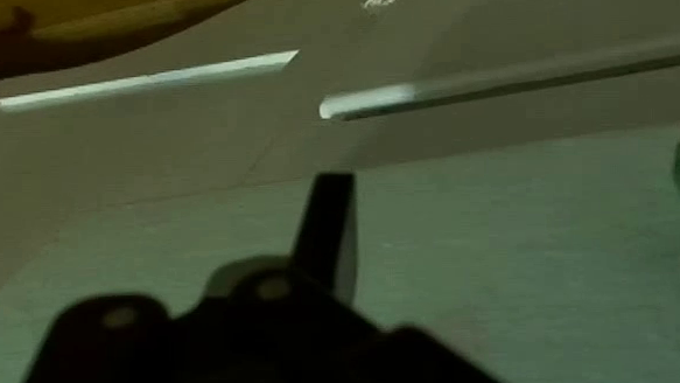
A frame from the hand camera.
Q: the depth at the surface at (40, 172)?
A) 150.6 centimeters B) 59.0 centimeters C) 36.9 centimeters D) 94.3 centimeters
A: B
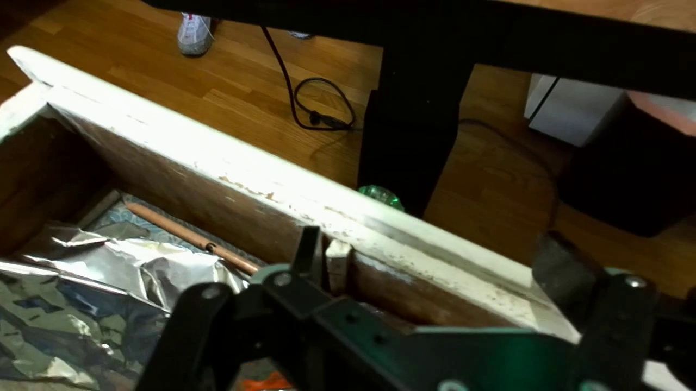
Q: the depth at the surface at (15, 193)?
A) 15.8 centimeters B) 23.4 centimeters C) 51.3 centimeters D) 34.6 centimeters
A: B
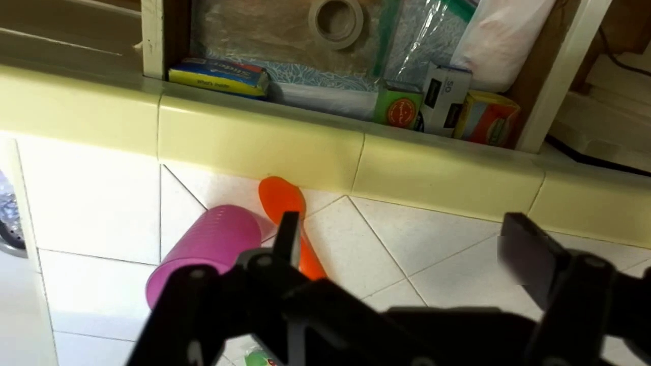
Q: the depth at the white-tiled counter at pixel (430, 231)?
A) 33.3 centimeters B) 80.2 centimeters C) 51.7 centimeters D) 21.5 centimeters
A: A
